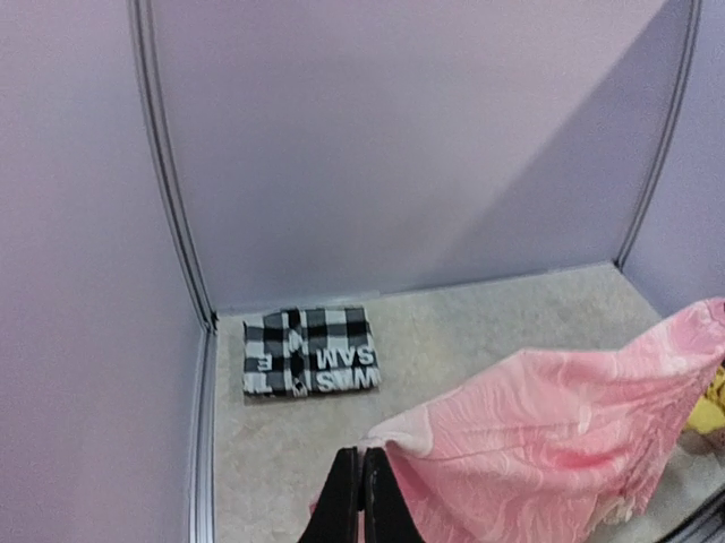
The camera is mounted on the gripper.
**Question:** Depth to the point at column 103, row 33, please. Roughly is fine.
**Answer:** The point at column 103, row 33 sits about 0.36 m away.

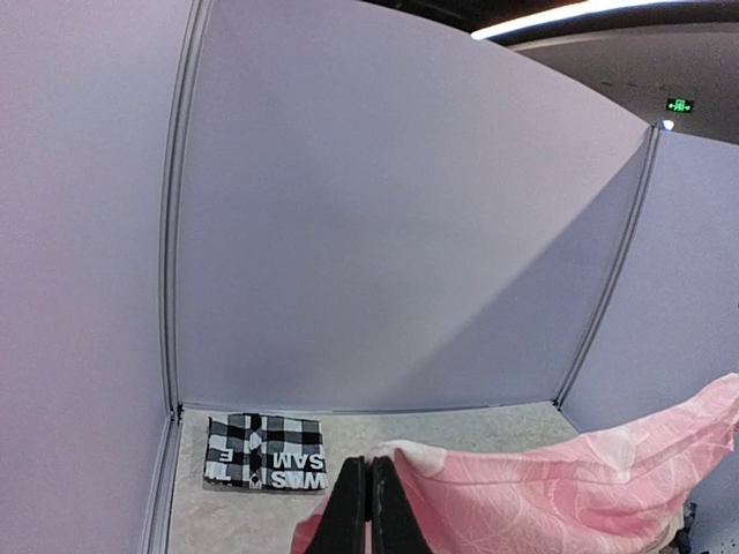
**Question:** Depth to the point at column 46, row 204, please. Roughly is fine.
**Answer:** The point at column 46, row 204 sits about 0.25 m away.

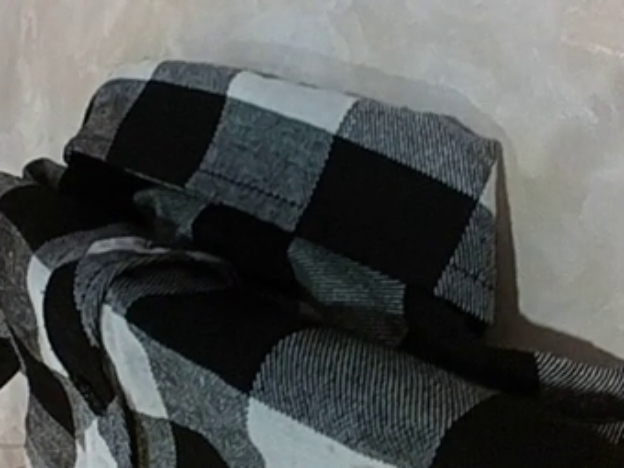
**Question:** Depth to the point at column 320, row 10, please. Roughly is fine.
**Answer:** The point at column 320, row 10 sits about 0.17 m away.

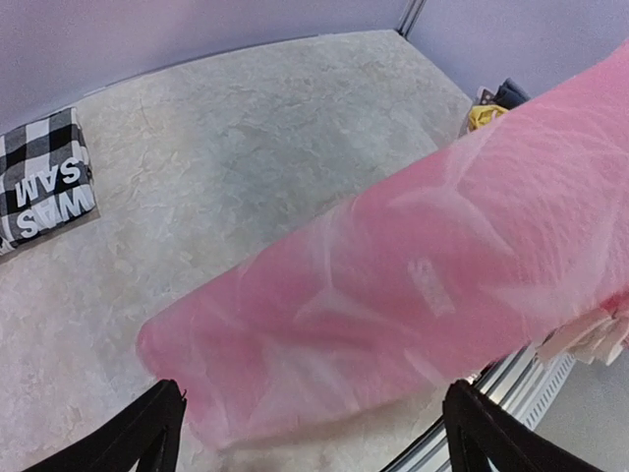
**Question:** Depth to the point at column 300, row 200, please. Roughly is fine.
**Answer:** The point at column 300, row 200 sits about 0.46 m away.

